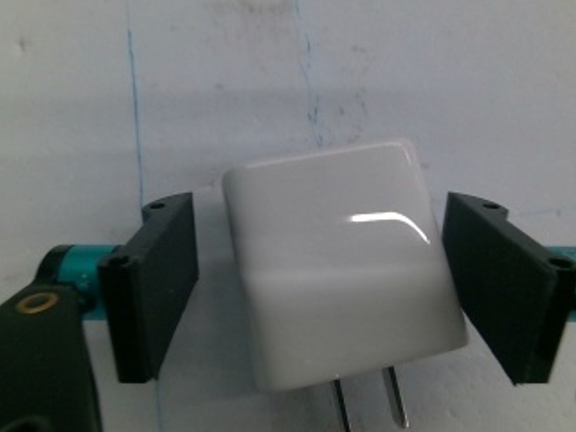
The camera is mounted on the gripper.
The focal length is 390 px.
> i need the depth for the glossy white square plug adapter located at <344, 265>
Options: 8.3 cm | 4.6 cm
8.3 cm
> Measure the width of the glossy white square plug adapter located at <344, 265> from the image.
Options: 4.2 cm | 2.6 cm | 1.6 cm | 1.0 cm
4.2 cm
